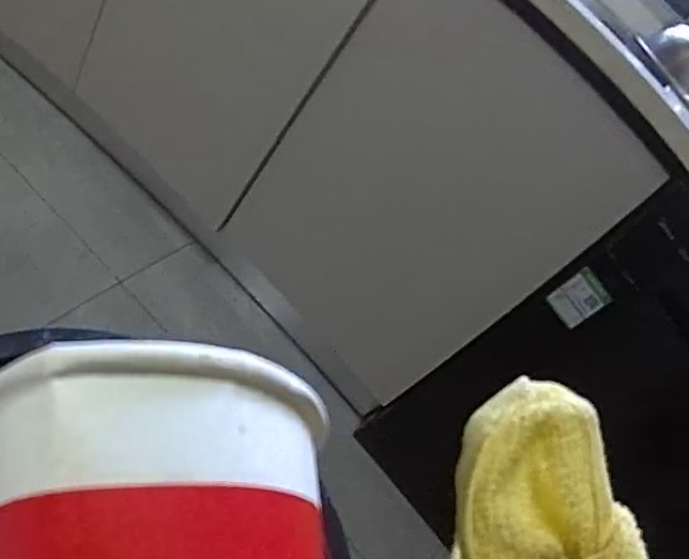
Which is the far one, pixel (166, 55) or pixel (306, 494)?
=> pixel (166, 55)
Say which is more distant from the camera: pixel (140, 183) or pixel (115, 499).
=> pixel (140, 183)
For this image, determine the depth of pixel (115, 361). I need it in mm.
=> about 77 mm
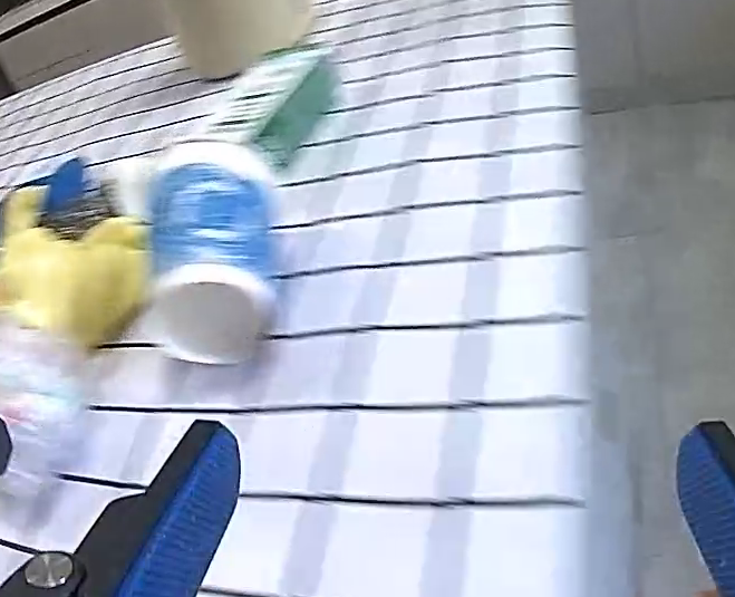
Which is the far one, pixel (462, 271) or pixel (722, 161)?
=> pixel (722, 161)
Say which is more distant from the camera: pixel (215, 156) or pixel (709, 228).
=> pixel (709, 228)
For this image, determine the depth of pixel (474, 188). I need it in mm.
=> about 324 mm
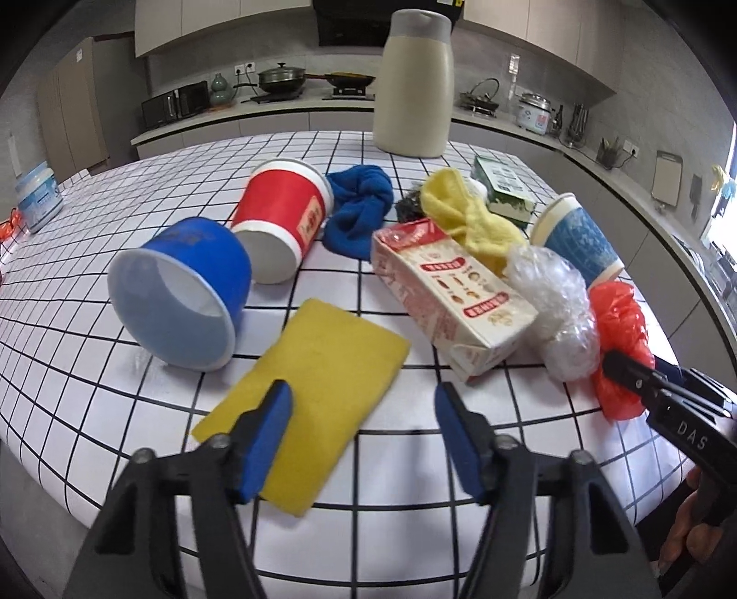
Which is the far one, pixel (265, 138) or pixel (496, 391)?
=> pixel (265, 138)
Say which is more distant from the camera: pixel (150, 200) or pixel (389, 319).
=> pixel (150, 200)
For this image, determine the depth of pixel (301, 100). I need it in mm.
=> about 1277 mm
